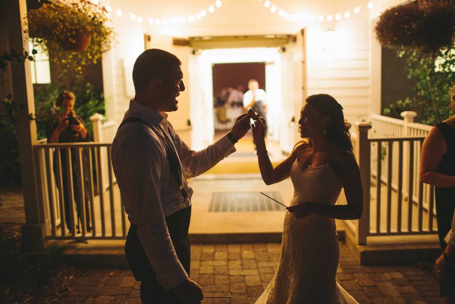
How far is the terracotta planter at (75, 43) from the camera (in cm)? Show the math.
Edges: (62, 45), (90, 41)
Actual size ≈ 30.8 cm
Apparent size = sqrt((90 - 62)^2 + (45 - 41)^2) = 28 px
Focal length ≈ 440 px
Depth = focal length * actual size / apparent size = 440 * 30.8 / 28 = 484.0 cm
